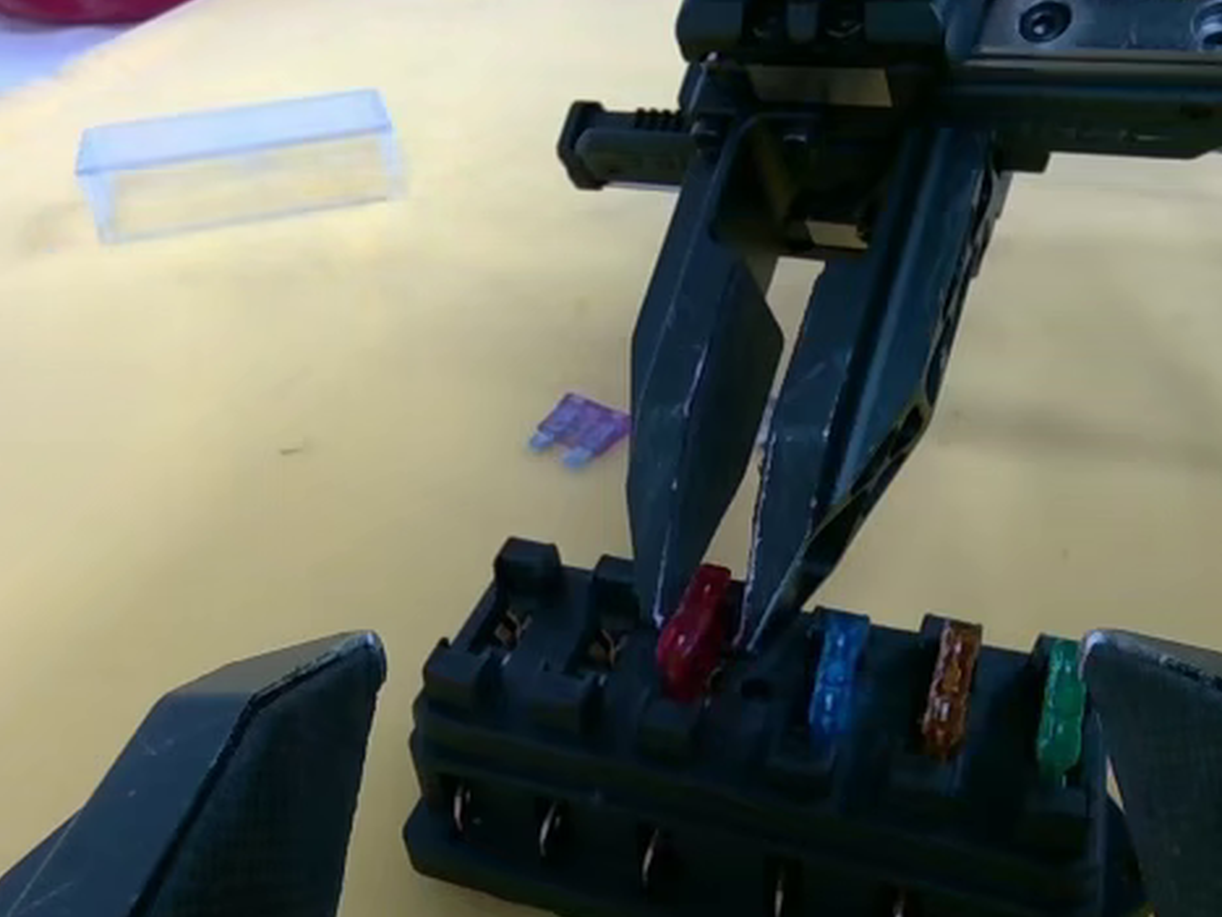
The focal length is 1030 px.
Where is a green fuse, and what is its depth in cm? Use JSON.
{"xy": [1058, 698], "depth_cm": 12.7}
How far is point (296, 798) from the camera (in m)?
0.080
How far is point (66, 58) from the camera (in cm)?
52.7
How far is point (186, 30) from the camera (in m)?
0.503
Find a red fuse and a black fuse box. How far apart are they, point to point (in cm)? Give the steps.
Red fuse: pixel (698, 628), depth ~ 14.3 cm
Black fuse box: pixel (865, 868), depth ~ 12.9 cm
Offset in the image plane ~ 3.6 cm
Depth offset = 14.3 - 12.9 = 1.4 cm
Straight-line distance = sqrt(offset in the image plane**2 + depth offset**2) = sqrt(3.6**2 + 1.4**2) = 3.9 cm
